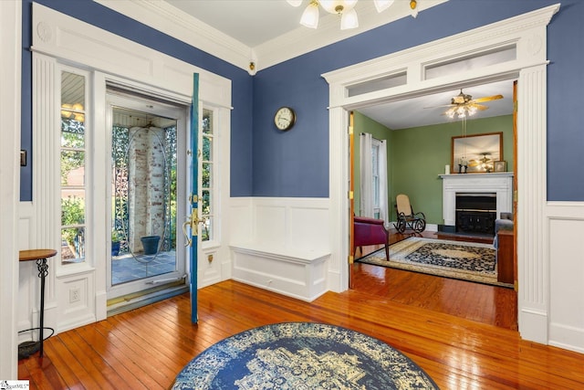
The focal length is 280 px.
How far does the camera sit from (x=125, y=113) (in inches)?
126

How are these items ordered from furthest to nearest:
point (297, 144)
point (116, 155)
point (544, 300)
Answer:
point (297, 144) → point (116, 155) → point (544, 300)

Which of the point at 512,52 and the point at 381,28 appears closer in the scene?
the point at 512,52

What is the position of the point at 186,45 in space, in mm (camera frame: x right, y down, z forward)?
(-1275, -1810, 3445)

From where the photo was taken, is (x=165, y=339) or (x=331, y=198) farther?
(x=331, y=198)

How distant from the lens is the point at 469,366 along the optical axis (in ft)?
6.64

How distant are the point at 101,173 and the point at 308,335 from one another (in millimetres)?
2433

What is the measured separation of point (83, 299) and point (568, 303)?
4148 millimetres

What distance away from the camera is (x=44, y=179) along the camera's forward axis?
7.91 feet

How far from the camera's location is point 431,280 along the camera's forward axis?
3.90m

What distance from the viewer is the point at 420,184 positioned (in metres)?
8.79

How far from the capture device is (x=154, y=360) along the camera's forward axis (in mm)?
2094

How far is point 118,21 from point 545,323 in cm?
472

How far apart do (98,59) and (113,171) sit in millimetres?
1104

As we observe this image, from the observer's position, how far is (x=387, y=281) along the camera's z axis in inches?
153

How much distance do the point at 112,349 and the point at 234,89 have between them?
332 cm

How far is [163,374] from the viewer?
76.2 inches

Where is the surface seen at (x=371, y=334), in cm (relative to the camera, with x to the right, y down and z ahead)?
(69, 120, 246)

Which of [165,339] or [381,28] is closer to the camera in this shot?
[165,339]

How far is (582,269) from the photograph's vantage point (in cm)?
222

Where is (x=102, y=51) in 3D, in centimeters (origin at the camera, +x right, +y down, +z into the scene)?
(-181, -137, 272)

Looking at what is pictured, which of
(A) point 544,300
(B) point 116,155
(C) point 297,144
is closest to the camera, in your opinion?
(A) point 544,300

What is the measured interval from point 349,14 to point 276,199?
95.3 inches
